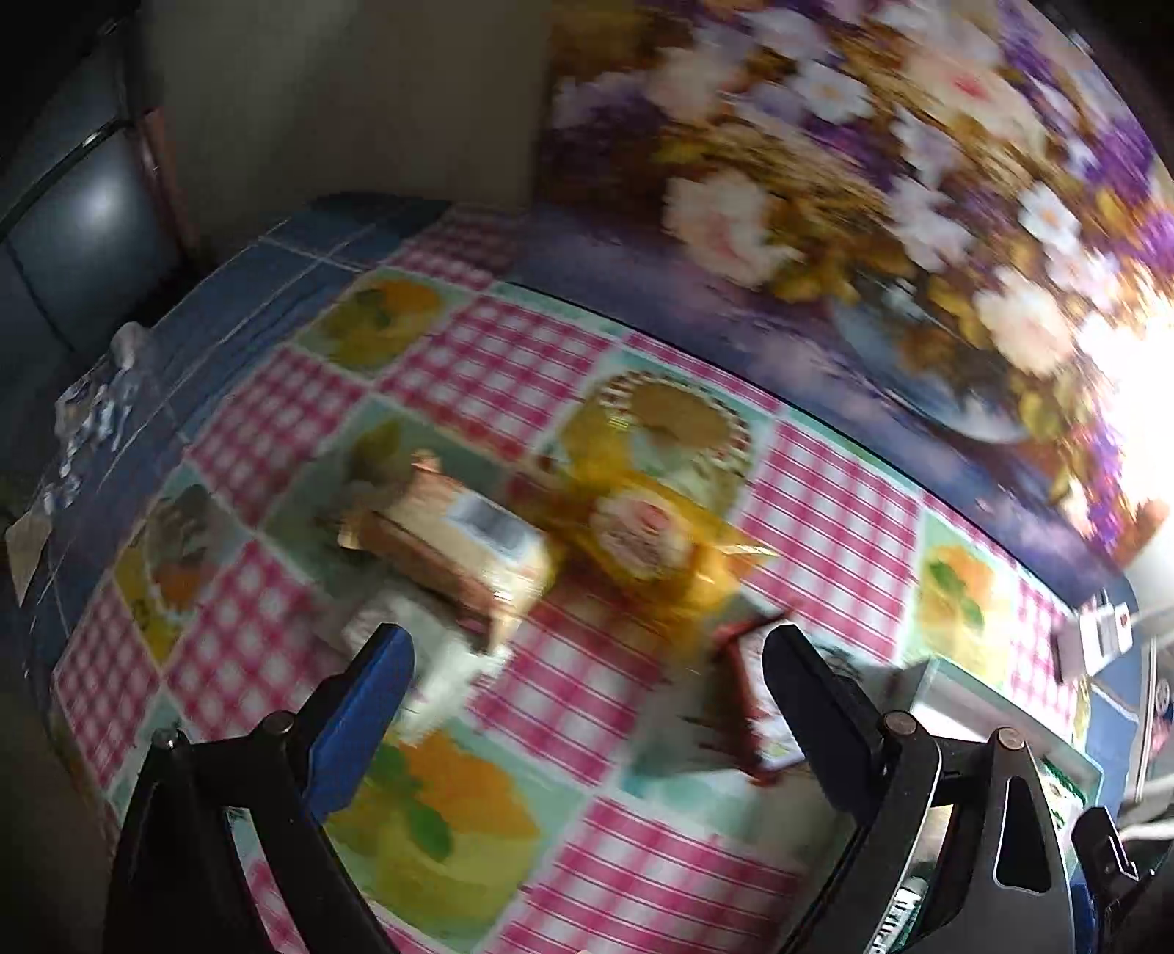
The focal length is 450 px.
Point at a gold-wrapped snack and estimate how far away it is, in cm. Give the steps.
Pixel: (458, 544)
Edge pixels: (421, 586), (485, 498)
Size in the image = √((485 - 421)² + (586 - 498)²) = 109 px
True size ≈ 4.9 cm
Depth = focal length × true size / size in the image = 450 × 4.9 / 109 = 20.2 cm
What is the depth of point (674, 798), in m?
0.172
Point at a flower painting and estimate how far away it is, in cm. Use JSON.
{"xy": [776, 200], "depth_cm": 20.1}
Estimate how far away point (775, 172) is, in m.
0.190
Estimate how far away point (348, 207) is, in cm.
42.8
